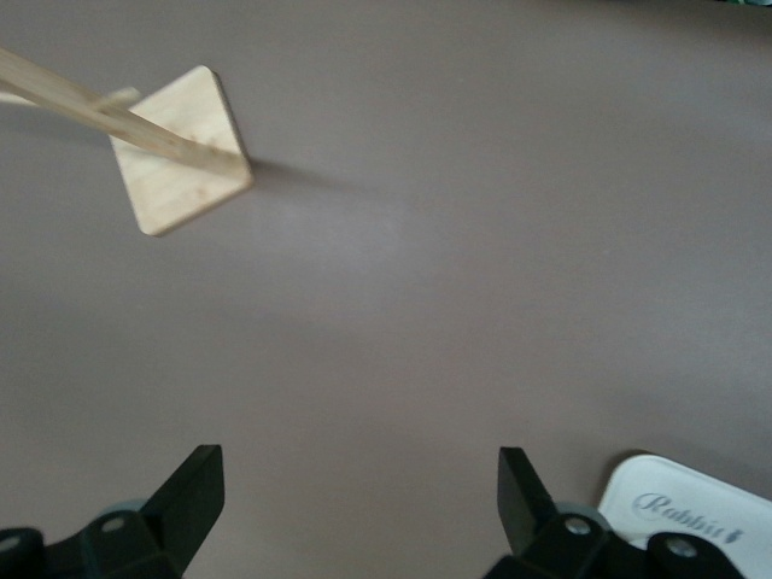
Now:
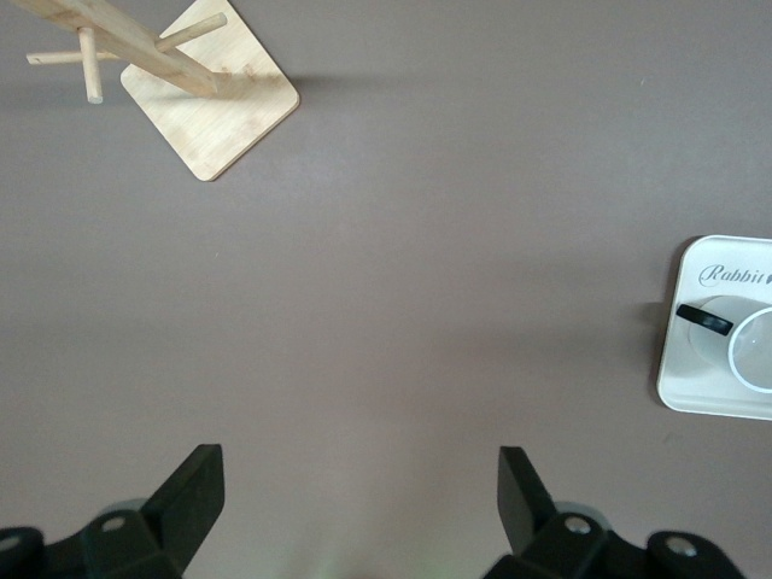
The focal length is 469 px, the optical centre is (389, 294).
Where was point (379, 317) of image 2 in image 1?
[266, 423]
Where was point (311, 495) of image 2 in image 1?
out of view
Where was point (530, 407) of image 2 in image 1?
out of view
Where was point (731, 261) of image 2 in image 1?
[681, 496]
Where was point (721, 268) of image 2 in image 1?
[667, 501]
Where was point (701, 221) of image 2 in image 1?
[651, 433]
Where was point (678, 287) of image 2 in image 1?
[605, 506]
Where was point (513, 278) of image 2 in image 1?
[414, 428]
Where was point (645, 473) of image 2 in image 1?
out of view
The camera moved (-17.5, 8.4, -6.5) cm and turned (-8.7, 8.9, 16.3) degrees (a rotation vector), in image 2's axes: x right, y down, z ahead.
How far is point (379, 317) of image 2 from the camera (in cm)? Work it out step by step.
In image 1: (266, 423)
Lens distortion: small
With the camera's turn undone = (266, 423) rotated by (8.7, -8.9, -16.3) degrees = (224, 394)
Parallax in x = 224 − 379 = -155 px
Pixels from centre = 224 − 389 = -165 px
Depth = (focal length × move right − pixels from centre × move ahead) ÷ parallax = (469 × (-17.5) − (-165) × (-6.5)) ÷ (-155) = (-8207.5 − 1072.5) ÷ (-155) = -9280 ÷ (-155) = 59.9 cm
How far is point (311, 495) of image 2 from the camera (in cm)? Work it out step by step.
In image 1: out of view, so can't triangulate
Depth by eye ≈ 65.0 cm
